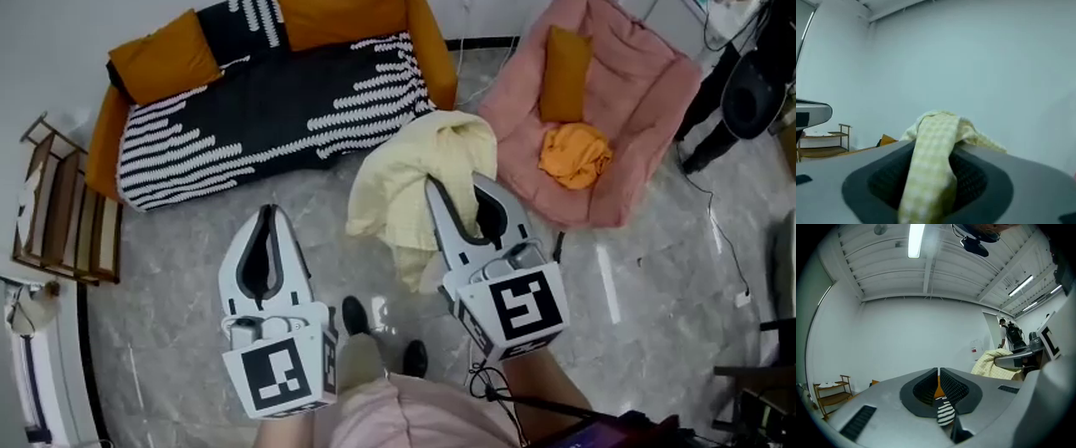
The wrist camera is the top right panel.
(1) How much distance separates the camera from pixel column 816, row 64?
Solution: 117.5cm
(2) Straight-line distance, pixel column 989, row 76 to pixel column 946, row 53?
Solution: 51.8cm
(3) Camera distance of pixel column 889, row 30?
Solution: 161.0cm
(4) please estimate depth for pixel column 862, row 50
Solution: 170.9cm
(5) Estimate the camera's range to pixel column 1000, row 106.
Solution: 110.5cm
